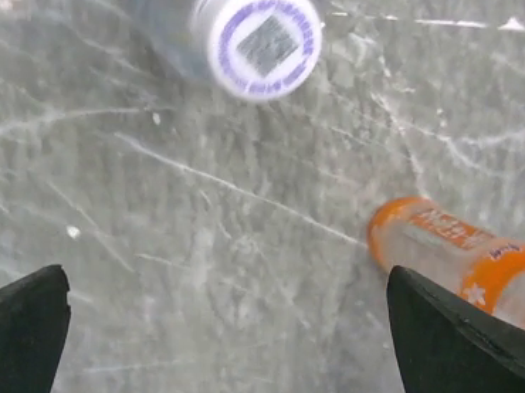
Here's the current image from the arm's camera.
If the gripper moved a little to the left in this view, would it get closer to the orange bottle seen at [498, 274]? Return JSON.
Answer: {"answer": "no"}
Holding the orange bottle seen at [498, 274] still, which way must the gripper be shifted, left or right as the camera sees it, to end up at the orange bottle seen at [498, 274]? Return JSON.
Answer: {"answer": "right"}
